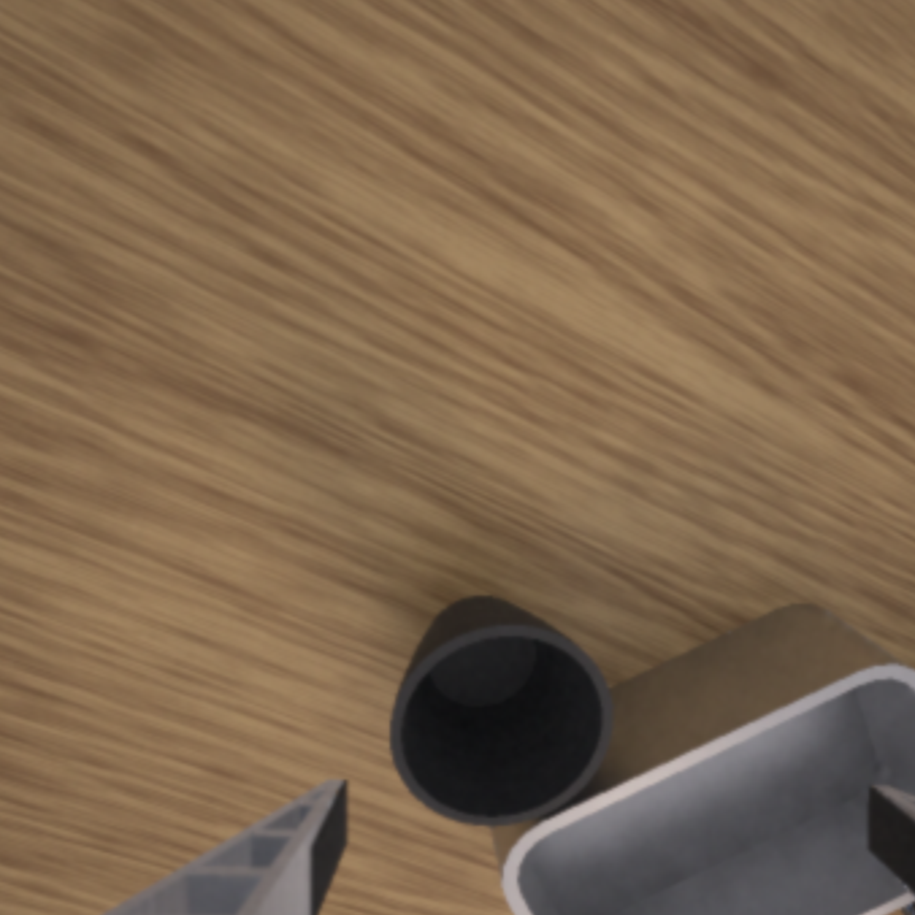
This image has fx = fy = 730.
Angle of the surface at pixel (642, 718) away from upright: 0 deg
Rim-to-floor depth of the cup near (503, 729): 0.042 m
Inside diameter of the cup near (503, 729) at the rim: 0.056 m
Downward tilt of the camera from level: 77 deg
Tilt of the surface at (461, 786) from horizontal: 79 deg
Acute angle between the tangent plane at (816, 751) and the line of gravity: 90 deg
